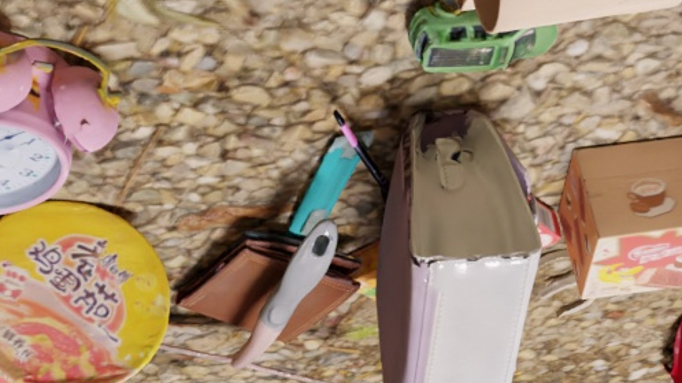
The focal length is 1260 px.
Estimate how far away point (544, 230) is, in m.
0.956
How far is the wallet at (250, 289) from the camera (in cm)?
96.1
